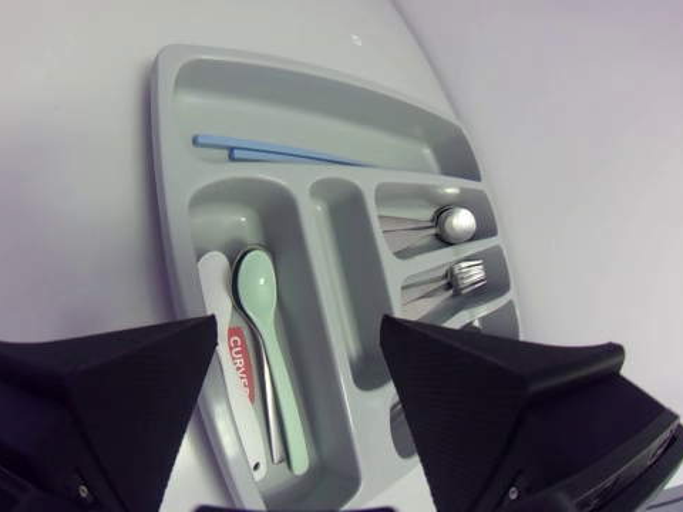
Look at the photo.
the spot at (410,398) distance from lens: 90 mm
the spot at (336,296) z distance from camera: 206 mm
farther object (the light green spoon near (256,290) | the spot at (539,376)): the light green spoon near (256,290)
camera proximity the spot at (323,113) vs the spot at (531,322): the spot at (323,113)
